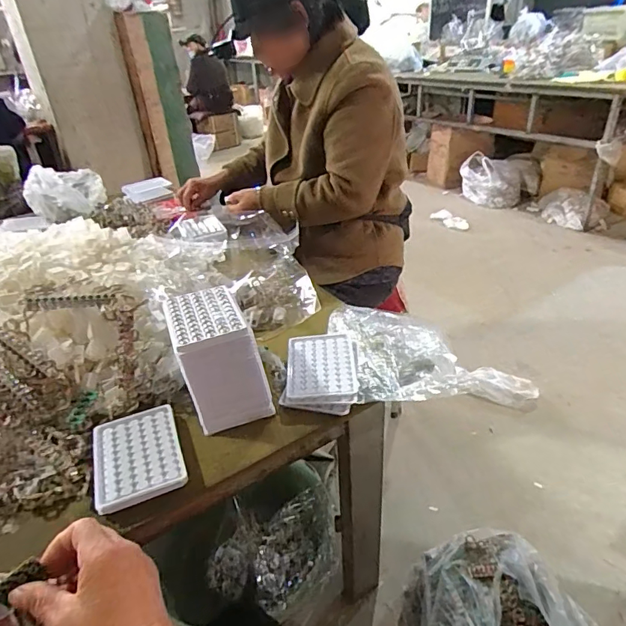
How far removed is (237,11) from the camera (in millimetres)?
1019

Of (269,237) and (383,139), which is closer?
(269,237)

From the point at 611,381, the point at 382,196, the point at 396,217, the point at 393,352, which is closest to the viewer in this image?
the point at 393,352

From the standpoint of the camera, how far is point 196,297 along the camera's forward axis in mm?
622

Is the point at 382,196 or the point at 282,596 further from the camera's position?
the point at 382,196

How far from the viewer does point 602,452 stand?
139.6cm

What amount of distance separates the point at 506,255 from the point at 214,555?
222.9cm

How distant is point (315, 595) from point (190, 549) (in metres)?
0.669

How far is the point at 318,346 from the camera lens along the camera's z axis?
694 mm

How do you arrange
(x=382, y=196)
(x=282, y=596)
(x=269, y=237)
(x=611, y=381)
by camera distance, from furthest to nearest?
(x=611, y=381), (x=382, y=196), (x=282, y=596), (x=269, y=237)

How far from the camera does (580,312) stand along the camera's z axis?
2020 mm

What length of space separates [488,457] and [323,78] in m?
1.133

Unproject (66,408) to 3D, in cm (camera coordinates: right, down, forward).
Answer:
(-31.5, 12.2, 59.1)

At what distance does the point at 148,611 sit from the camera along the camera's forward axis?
1.042 ft

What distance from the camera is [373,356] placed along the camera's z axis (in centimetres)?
69.4

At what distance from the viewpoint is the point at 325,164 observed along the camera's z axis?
1033 millimetres

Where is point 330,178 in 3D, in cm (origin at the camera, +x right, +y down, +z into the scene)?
(3.9, -29.7, 102.2)

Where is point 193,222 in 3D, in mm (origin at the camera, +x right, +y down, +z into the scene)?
(-291, -221, 1127)

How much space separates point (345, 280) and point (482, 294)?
4.267ft

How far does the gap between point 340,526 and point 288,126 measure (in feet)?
3.014

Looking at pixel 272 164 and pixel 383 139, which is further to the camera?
pixel 272 164

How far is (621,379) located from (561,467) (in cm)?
47.6

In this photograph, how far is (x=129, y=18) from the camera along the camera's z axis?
2.286 meters
